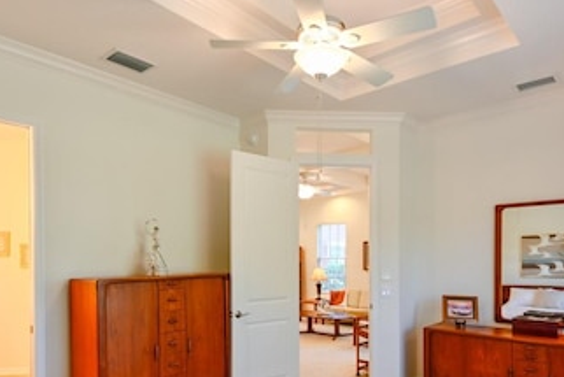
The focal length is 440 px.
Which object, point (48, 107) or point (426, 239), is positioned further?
point (426, 239)

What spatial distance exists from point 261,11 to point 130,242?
6.62 feet

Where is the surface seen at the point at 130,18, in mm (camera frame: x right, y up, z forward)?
(-874, 948, 2806)

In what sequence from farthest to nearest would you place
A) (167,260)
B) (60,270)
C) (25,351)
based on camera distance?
(25,351), (167,260), (60,270)

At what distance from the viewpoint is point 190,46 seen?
10.2ft

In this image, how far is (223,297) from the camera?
12.1 ft

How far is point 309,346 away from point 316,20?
535 cm

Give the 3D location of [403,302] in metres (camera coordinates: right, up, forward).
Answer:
(1.21, -1.15, 4.15)

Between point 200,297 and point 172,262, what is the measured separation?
0.53 metres

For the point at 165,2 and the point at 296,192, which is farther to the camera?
the point at 296,192

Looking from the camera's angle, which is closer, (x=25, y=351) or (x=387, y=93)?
(x=387, y=93)

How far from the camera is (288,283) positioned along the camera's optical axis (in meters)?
4.08

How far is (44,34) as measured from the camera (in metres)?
3.01

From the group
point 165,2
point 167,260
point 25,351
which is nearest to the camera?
point 165,2

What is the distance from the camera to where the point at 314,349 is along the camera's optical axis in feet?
20.3

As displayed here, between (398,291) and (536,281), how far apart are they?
3.96 feet

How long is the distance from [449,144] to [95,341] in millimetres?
3666

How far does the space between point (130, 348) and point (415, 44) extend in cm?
302

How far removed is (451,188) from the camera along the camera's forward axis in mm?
4408

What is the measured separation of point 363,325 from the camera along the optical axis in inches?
247

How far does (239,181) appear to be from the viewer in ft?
12.6

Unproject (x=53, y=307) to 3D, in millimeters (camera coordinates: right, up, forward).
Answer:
(-1630, -877, 3098)

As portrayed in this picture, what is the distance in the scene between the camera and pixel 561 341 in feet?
10.3
